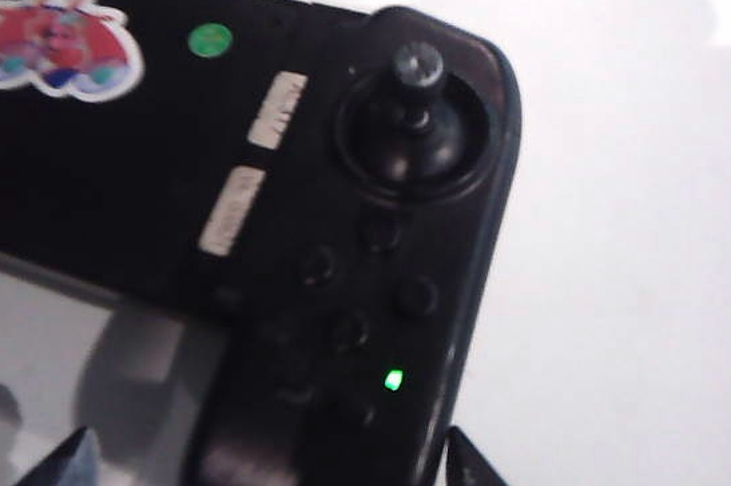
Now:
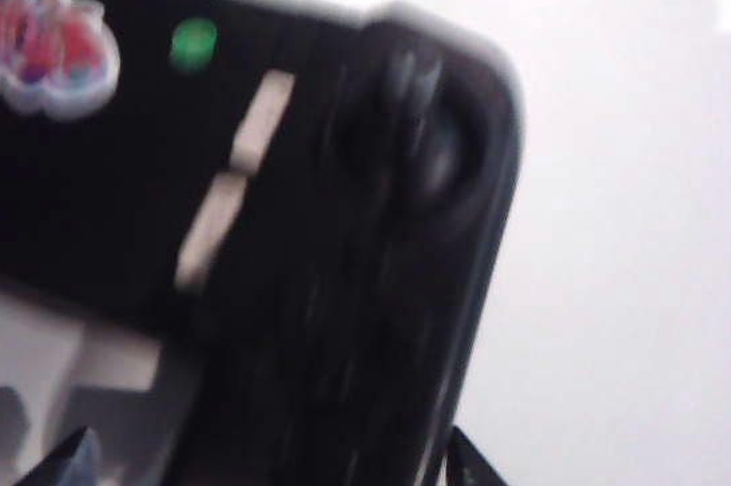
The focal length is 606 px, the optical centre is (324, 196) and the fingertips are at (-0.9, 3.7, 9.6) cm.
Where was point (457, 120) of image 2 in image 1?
[460, 111]
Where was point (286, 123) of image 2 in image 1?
[298, 120]
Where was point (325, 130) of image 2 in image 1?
[335, 125]
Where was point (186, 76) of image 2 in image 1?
[203, 74]
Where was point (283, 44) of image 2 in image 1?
[294, 47]
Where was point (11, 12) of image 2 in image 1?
[35, 22]
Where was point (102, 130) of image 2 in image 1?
[124, 121]
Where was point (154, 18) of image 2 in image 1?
[172, 24]
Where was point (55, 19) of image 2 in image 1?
[78, 27]
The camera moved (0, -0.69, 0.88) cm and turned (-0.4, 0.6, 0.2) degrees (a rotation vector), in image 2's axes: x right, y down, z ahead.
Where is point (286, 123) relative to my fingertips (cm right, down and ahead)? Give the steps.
In image 1: (298, 120)
Lens distortion: small
Without the rotation = (298, 120) rotated by (0.4, -0.6, -0.2) degrees = (291, 116)
Parallax in y = 116 − 123 = -7 px, too small to triangulate
Depth by eye ≈ 11.5 cm
Right of the camera = (x − centre x) × depth / focal length = (286 − 324) × 11.5 / 606 = -0.7 cm
Down from the camera = (y − centre y) × depth / focal length = (123 − 196) × 11.5 / 606 = -1.4 cm
From the fingertips = (right, down, depth) − fingertips = (-0.7, -1.4, 11.5) − (-0.9, 3.7, 9.6) = (0.2, -5.1, 1.9) cm
Between the fingers? no
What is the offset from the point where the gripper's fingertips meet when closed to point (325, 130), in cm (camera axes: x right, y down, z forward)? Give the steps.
In image 1: (335, 125)
Lens distortion: small
Without the rotation = (335, 125) rotated by (0.4, -0.6, -0.2) degrees = (328, 121)
Parallax in y = 121 − 130 = -9 px, too small to triangulate
Depth by eye ≈ 11.1 cm
Right of the camera = (x − centre x) × depth / focal length = (325 − 324) × 11.1 / 606 = 0.0 cm
Down from the camera = (y − centre y) × depth / focal length = (130 − 196) × 11.1 / 606 = -1.2 cm
From the fingertips = (right, down, depth) − fingertips = (0.0, -1.2, 11.1) − (-0.9, 3.7, 9.6) = (0.9, -4.9, 1.5) cm
Between the fingers? no
